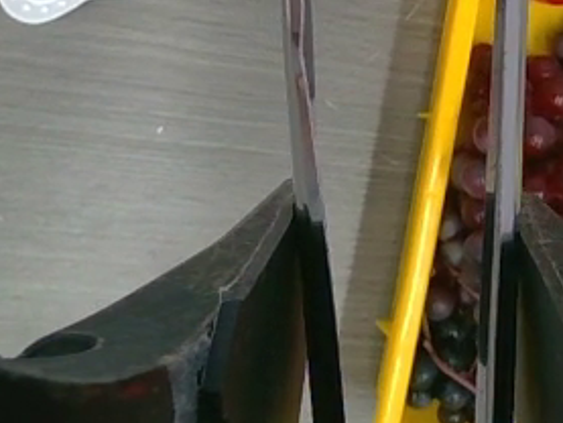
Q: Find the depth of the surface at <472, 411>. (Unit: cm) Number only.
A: 45.0
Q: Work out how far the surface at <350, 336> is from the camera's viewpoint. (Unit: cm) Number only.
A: 48.5
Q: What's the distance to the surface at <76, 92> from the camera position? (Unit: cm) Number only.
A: 44.4
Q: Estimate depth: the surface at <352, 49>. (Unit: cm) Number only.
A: 46.1
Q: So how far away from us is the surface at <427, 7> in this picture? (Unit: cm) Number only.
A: 46.4
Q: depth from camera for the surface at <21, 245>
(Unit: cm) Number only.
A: 45.2
